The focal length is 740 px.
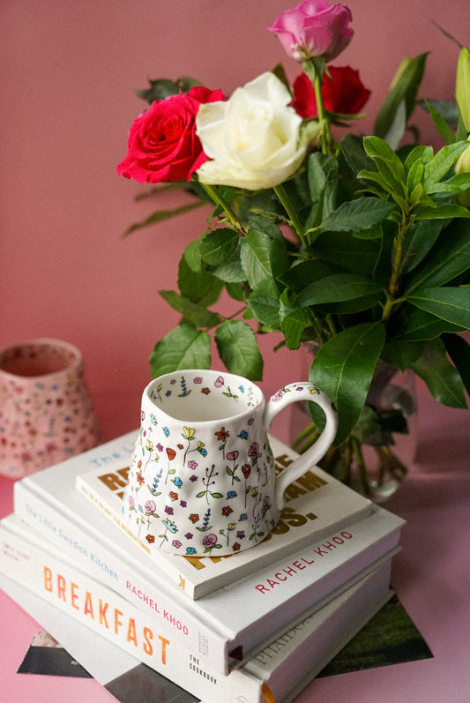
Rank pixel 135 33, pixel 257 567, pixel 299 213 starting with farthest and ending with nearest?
pixel 135 33, pixel 299 213, pixel 257 567

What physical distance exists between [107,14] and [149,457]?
1.93 feet

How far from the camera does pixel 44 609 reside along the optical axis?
673 millimetres

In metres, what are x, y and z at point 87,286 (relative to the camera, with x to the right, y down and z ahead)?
(-0.20, -0.09, 1.02)

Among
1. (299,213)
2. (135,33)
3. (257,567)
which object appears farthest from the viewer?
(135,33)

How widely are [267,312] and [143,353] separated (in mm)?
459

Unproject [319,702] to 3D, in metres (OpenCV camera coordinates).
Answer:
(0.07, 0.28, 0.59)

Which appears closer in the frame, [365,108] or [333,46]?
[333,46]

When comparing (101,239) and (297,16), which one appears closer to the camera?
(297,16)

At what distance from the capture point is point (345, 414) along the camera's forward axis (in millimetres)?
602

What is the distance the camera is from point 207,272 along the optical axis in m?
0.69

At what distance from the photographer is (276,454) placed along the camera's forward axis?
72cm

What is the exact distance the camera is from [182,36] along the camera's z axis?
2.98 feet

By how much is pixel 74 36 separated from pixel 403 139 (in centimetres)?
43

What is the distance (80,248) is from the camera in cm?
100

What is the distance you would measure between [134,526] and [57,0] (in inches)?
24.9

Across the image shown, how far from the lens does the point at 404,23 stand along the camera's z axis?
2.92 feet

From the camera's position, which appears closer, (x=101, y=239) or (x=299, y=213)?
(x=299, y=213)

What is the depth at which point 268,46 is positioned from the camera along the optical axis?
91 cm

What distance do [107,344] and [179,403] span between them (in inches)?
17.2

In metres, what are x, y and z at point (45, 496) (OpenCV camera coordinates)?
(-0.17, 0.13, 0.67)

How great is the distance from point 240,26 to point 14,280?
0.44 metres

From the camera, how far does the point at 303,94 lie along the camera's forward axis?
2.46 ft
